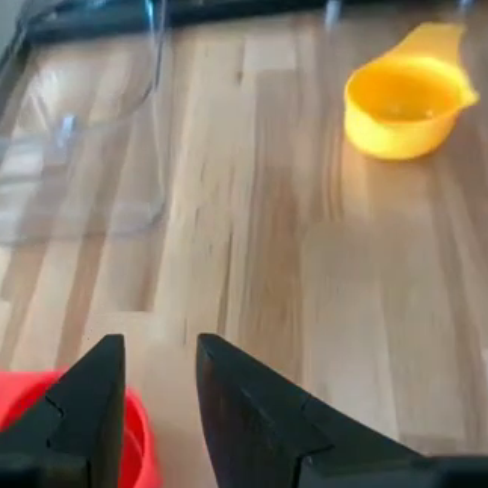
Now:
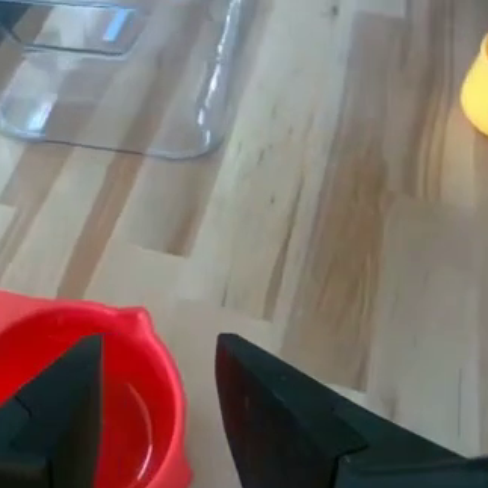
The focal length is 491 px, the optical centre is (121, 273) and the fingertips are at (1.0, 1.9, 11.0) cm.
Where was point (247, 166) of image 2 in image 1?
[187, 225]
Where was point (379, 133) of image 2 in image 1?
[288, 173]
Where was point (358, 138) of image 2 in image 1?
[272, 181]
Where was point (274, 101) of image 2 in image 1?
[201, 167]
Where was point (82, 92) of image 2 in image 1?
[47, 196]
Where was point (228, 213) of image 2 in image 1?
[178, 268]
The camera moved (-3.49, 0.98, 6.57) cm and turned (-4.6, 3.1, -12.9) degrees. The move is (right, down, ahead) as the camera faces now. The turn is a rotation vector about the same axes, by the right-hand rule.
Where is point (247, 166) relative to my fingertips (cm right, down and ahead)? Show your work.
In image 1: (187, 225)
Lens distortion: small
Without the rotation = (187, 225) rotated by (4.6, -3.1, 12.9) degrees = (174, 199)
Disparity in x = 174 - 247 = -73 px
Pixels from centre = 174 - 121 = 53 px
Depth = (focal length * move right - pixels from centre * move ahead) / disparity = (491 * (-3.49) - 53 * 6.57) / (-73) = (-1713.59 - 348.21) / (-73) = -2061.8 / (-73) = 28.2 cm
Right of the camera = (x - centre x) * depth / focal length = (247 - 121) * 28.2 / 491 = 7.2 cm
Down from the camera = (y - centre y) * depth / focal length = (166 - 273) * 28.2 / 491 = -6.1 cm
Offset = (right, down, depth) - fingertips = (7.2, -6.1, 28.2) - (1.0, 1.9, 11.0) = (6.2, -8.0, 17.2) cm
Between the fingers? no
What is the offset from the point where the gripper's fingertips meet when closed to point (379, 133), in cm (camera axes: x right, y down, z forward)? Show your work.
In image 1: (288, 173)
Lens distortion: small
Without the rotation = (288, 173) rotated by (4.6, -3.1, 12.9) degrees = (284, 171)
Disparity in x = 284 - 379 = -95 px
Pixels from centre = 284 - 121 = 163 px
Depth = (focal length * move right - pixels from centre * move ahead) / disparity = (491 * (-3.49) - 163 * 6.57) / (-95) = (-1713.59 - 1070.91) / (-95) = -2784.5 / (-95) = 29.3 cm
Right of the camera: about 15.6 cm
Down from the camera: about -8.4 cm
Offset = (right, down, depth) - fingertips = (15.6, -8.4, 29.3) - (1.0, 1.9, 11.0) = (14.6, -10.3, 18.3) cm
Between the fingers? no
